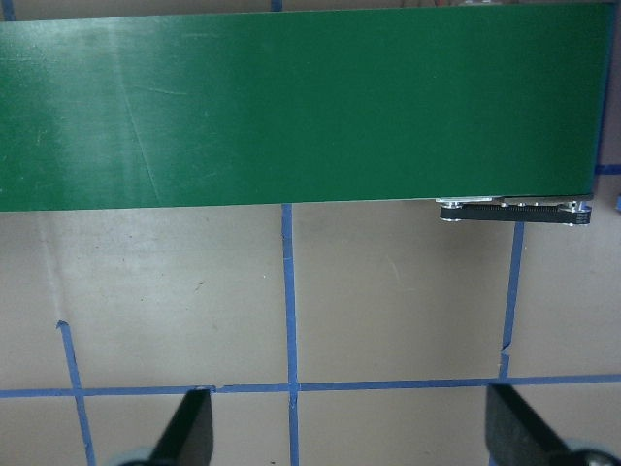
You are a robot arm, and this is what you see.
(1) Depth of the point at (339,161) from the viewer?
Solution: 0.371 m
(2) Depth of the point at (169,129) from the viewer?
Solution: 0.364 m
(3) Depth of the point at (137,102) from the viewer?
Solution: 0.358 m
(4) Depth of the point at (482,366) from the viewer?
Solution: 0.505 m
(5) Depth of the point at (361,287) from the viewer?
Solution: 0.479 m
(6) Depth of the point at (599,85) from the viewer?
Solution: 0.357 m
